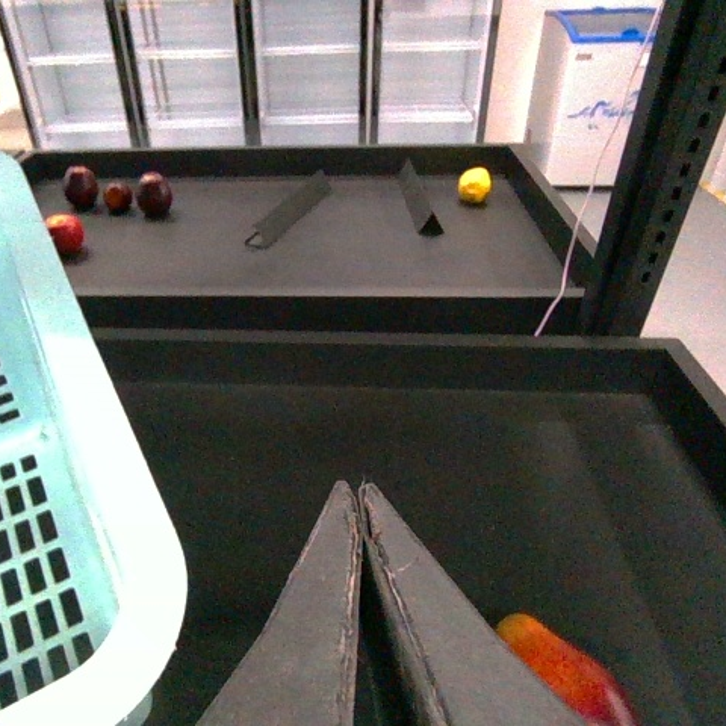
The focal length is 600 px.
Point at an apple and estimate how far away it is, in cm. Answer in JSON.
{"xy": [156, 197], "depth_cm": 124.1}
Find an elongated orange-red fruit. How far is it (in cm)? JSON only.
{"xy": [575, 676], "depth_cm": 43.7}
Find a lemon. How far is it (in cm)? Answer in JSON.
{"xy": [475, 182], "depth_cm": 126.7}
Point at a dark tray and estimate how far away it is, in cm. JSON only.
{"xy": [583, 480], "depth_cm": 65.3}
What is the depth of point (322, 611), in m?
0.07
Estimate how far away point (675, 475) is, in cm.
65.5
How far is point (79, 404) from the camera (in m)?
0.20
